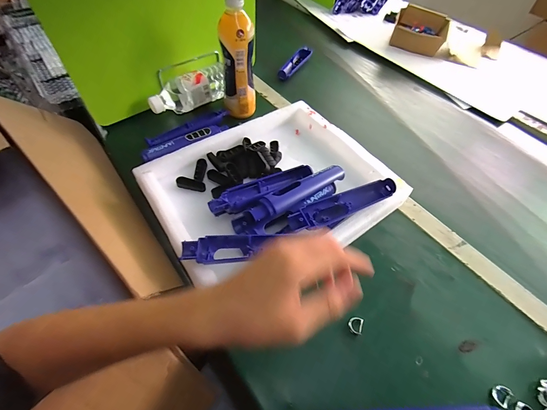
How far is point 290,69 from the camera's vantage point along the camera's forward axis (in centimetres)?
71.1

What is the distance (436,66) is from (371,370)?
2.717 feet

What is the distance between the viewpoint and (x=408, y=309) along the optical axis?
1.208ft

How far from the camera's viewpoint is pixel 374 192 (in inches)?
16.57

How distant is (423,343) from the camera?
344 mm

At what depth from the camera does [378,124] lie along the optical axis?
0.617 metres

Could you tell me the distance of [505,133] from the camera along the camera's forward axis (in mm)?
635

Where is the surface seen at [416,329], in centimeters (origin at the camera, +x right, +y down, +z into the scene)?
(18.6, 16.2, 35.4)

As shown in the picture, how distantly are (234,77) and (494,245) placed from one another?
0.544m

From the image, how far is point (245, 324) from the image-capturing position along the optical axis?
0.208 metres

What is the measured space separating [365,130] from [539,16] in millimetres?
1985

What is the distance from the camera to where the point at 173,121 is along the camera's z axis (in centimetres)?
58.7

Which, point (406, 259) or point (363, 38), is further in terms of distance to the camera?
point (363, 38)

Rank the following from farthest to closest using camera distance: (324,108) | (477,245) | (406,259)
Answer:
(324,108) > (477,245) > (406,259)

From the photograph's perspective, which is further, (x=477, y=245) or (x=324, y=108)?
(x=324, y=108)

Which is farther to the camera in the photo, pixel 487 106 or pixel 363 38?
pixel 363 38

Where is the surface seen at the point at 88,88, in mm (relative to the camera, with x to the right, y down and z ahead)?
(-325, -204, 477)

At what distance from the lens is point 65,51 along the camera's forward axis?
0.428 meters

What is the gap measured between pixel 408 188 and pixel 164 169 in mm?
398

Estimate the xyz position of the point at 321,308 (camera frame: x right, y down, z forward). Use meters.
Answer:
(0.037, 0.080, 0.210)

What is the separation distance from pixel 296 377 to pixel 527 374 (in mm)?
280

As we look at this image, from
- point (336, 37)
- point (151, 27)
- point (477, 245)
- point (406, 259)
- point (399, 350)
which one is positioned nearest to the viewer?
point (399, 350)

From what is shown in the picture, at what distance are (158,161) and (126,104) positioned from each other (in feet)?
0.628
